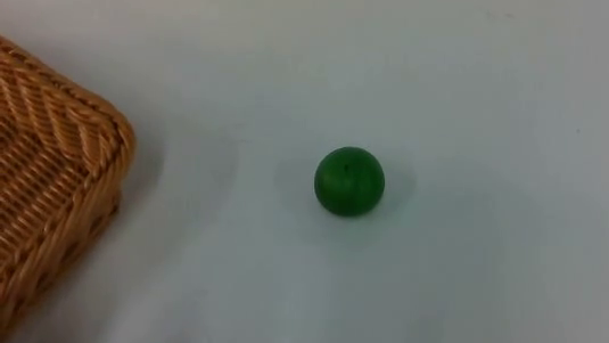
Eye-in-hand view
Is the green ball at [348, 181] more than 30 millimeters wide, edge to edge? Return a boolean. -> true
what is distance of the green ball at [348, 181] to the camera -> 16.6 inches
